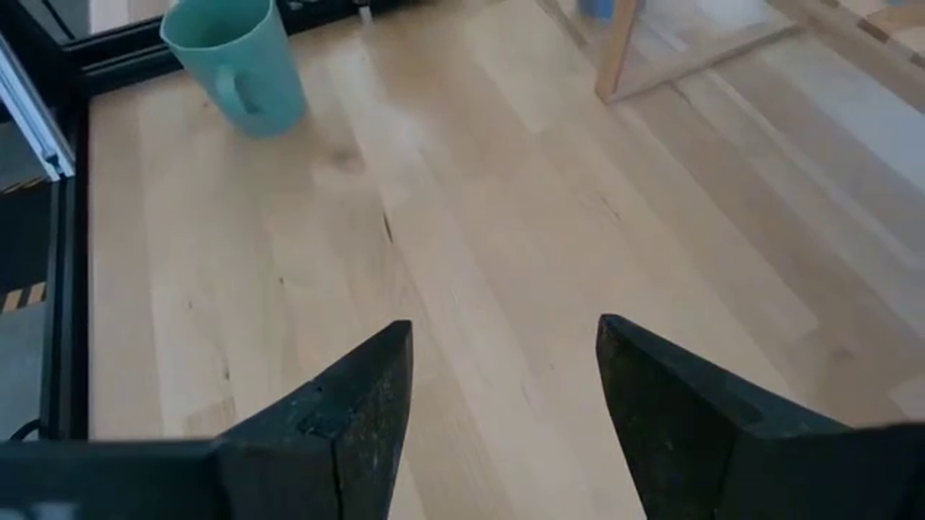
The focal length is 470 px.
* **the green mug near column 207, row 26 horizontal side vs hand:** Left
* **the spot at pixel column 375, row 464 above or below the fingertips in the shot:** Below
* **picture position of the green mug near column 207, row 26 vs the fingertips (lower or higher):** Higher
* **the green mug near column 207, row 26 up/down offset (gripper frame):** 0.104 metres up
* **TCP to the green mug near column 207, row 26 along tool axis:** 0.344 metres
